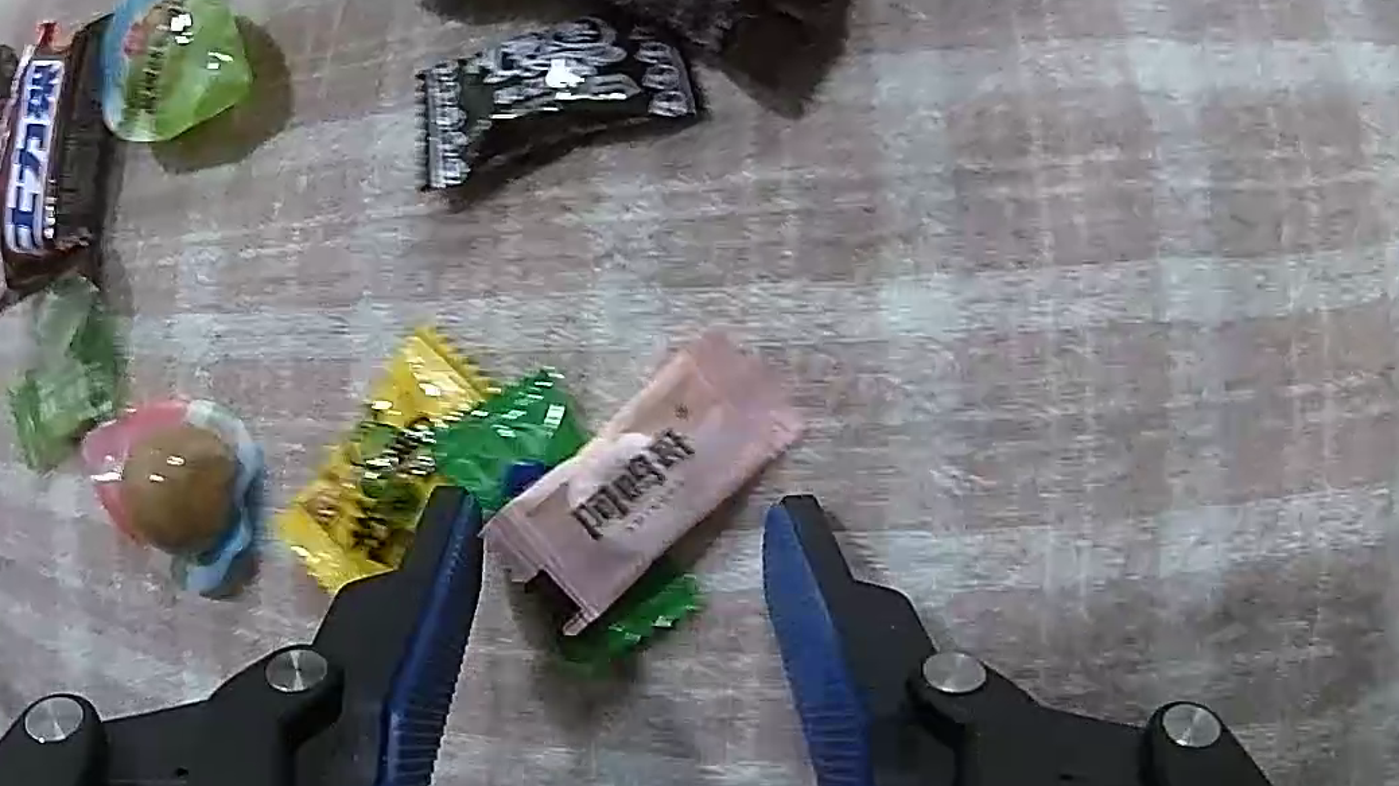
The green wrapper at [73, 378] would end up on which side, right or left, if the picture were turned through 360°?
Left.
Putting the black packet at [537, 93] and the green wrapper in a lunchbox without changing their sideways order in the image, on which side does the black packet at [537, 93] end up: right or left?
Right.
